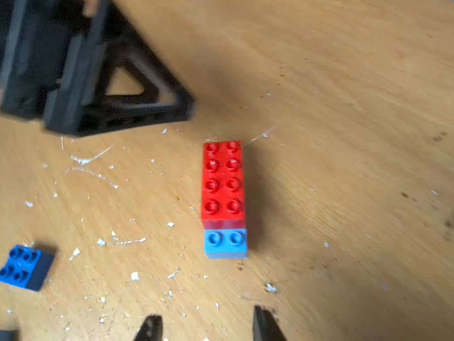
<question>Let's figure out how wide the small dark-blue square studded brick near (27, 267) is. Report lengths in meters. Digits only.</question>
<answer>0.037</answer>
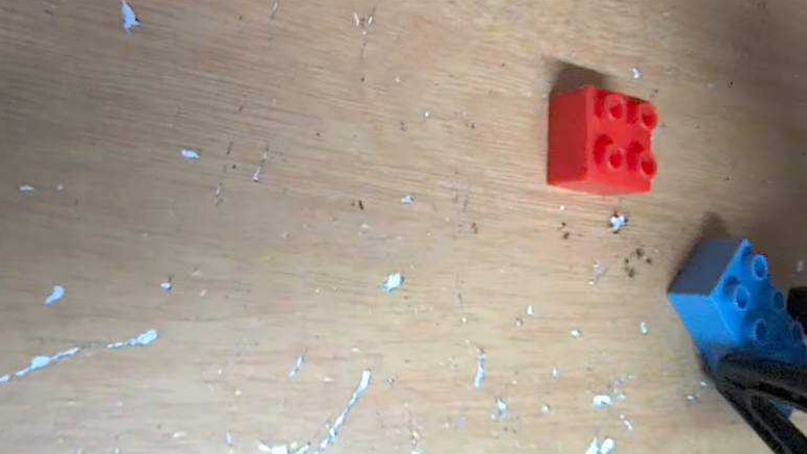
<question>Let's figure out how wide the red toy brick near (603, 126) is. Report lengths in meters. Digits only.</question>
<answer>0.038</answer>
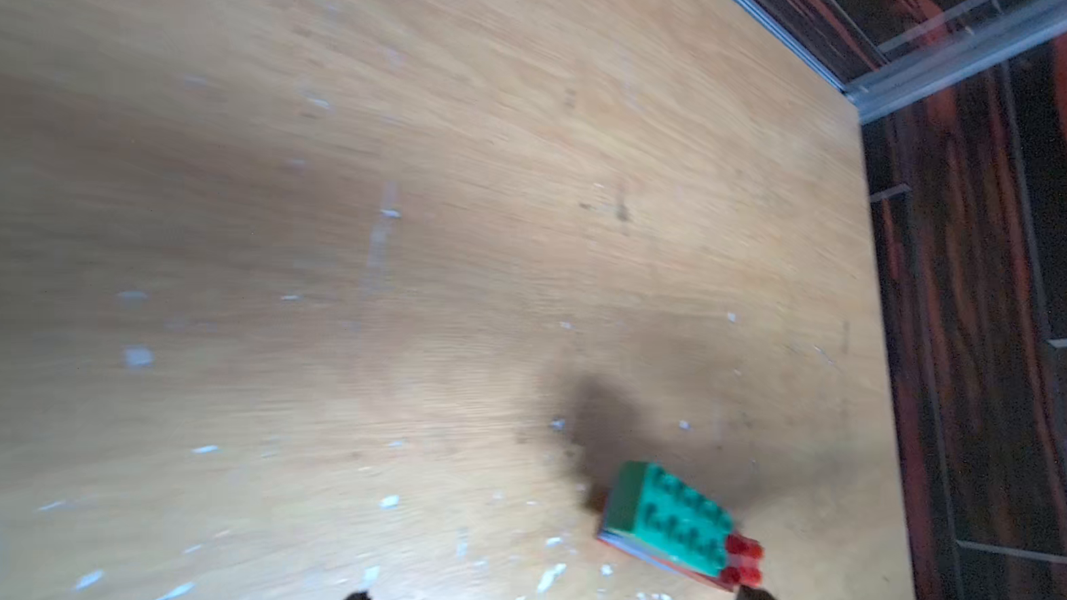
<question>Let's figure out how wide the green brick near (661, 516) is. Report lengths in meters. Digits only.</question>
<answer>0.036</answer>
